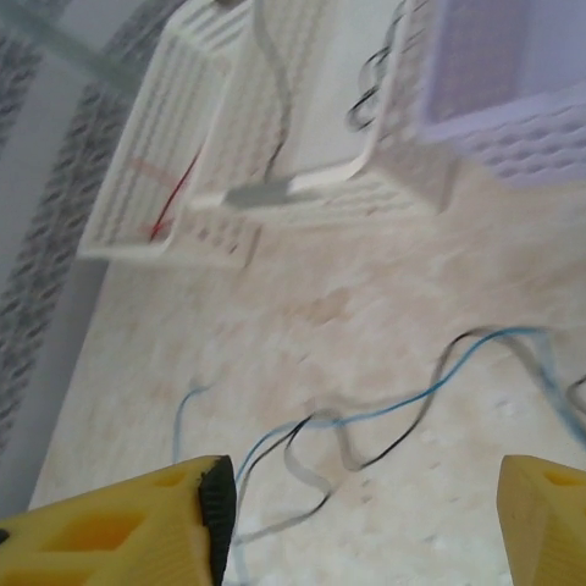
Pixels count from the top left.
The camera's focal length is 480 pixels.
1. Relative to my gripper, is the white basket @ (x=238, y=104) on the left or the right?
Left.
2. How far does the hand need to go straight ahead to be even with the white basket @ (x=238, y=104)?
38.4 cm.
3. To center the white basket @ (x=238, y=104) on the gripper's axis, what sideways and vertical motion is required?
Left: 10.8 cm and up: 4.3 cm.
